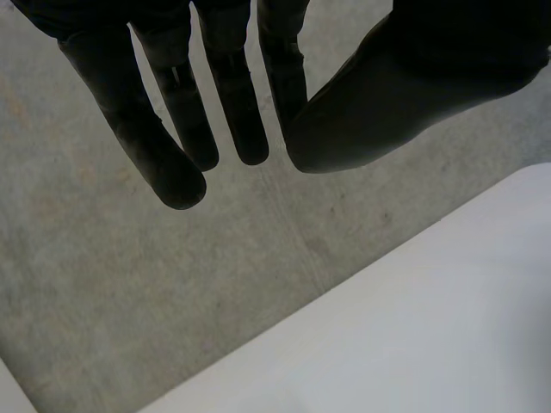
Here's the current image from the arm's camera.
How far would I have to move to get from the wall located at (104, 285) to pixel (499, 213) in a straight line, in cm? ~80.7 cm
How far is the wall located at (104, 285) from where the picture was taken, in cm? ~62.4 cm
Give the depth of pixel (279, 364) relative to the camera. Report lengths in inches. ~22.6 in
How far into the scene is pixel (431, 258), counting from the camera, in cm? ~67.5 cm
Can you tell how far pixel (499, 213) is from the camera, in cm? ~70.9 cm
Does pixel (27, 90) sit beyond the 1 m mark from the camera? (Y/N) N
